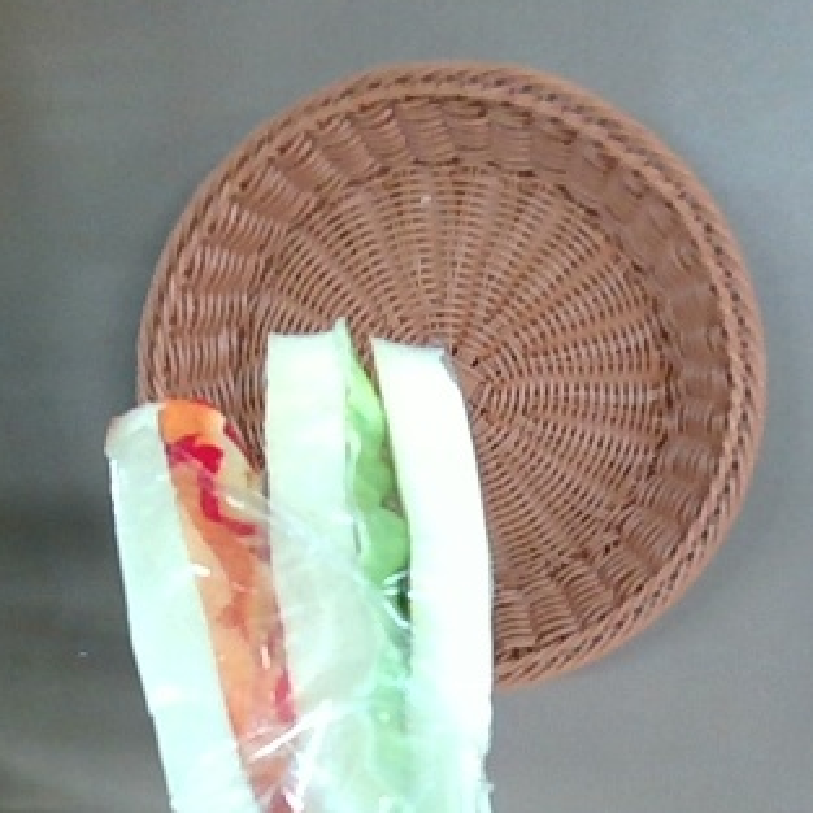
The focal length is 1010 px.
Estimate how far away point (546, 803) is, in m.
0.57
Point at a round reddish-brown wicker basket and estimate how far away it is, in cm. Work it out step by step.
Position in the image: (479, 211)
Edge pixels: (244, 141), (725, 530)
Size in the image = sqrt((725 - 244)**2 + (530 - 141)**2) = 619 px
True size ~ 28.2 cm
Depth = focal length * true size / size in the image = 1010 * 28.2 / 619 = 46.0 cm
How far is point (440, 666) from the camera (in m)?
0.13
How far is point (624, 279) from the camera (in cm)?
49.2
